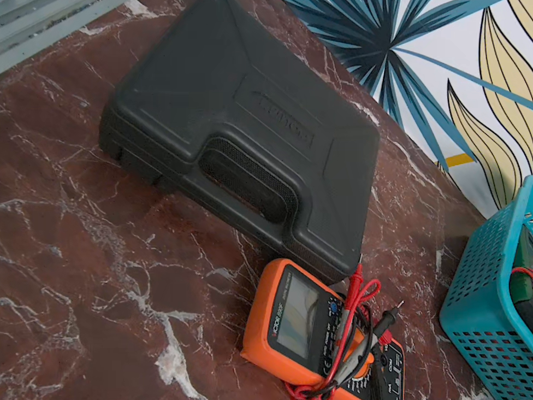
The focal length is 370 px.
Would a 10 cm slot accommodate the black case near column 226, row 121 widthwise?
no
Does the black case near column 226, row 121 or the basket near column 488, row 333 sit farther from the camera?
That's the basket.
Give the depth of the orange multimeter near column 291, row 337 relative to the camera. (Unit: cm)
That's 27.8 cm.
